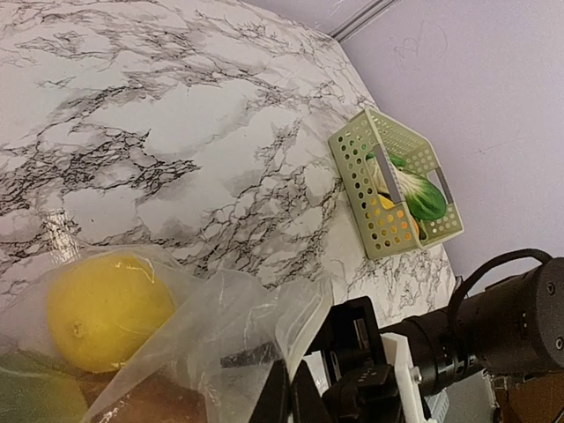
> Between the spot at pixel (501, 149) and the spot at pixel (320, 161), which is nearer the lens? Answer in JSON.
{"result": "spot at pixel (320, 161)"}
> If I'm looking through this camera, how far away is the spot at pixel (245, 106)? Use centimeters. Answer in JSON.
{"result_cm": 33.5}
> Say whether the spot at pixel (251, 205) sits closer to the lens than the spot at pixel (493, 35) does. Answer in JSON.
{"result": true}
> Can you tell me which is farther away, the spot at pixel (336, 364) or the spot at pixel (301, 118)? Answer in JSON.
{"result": "spot at pixel (301, 118)"}
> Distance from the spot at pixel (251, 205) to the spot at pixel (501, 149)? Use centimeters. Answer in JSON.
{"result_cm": 60.5}
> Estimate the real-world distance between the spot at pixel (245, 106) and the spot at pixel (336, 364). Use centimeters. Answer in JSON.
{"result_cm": 29.3}
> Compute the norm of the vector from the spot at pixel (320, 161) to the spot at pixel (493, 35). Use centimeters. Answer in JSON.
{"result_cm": 55.4}
